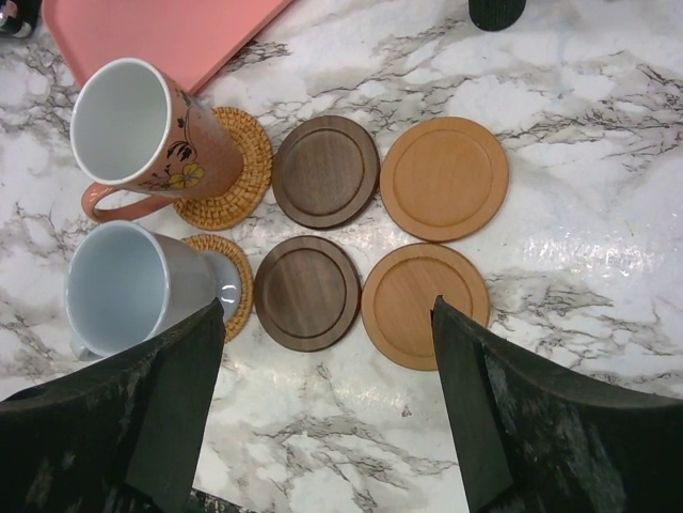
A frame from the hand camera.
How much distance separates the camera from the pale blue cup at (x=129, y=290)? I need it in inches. 11.9 inches
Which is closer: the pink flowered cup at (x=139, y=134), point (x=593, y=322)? point (x=593, y=322)
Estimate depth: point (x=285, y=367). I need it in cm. 33.4 centimetres
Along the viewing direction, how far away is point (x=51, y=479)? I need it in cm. 6.3 centimetres
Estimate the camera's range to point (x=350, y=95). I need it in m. 0.332 metres
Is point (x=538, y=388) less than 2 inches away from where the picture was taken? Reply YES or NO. NO
